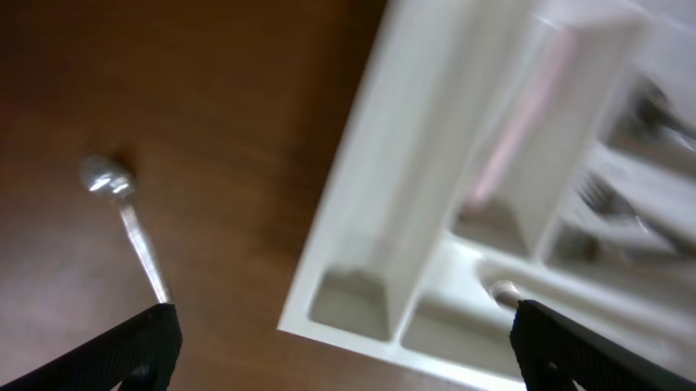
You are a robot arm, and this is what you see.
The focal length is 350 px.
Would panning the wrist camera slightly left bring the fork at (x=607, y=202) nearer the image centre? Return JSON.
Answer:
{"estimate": "no"}
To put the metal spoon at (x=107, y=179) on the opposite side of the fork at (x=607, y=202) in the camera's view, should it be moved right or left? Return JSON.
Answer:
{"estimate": "right"}
